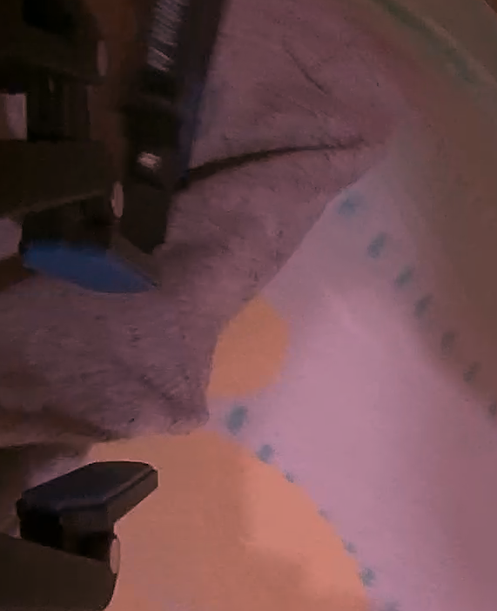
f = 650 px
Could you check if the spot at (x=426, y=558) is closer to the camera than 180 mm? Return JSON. {"estimate": false}
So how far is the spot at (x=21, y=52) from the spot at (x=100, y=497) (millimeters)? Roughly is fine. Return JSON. {"estimate_mm": 70}
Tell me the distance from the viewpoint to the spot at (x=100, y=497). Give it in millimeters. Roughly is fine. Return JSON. {"estimate_mm": 102}
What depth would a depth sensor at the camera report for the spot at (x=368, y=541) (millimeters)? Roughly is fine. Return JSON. {"estimate_mm": 276}
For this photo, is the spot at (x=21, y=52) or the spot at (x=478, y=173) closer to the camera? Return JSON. {"estimate": "spot at (x=21, y=52)"}
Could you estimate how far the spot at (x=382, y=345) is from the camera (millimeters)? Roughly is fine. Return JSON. {"estimate_mm": 349}
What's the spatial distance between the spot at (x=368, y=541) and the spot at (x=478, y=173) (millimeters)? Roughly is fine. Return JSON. {"estimate_mm": 357}
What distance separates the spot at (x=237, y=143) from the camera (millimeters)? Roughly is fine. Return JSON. {"estimate_mm": 246}
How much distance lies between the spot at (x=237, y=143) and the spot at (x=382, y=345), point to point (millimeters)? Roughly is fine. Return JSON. {"estimate_mm": 155}
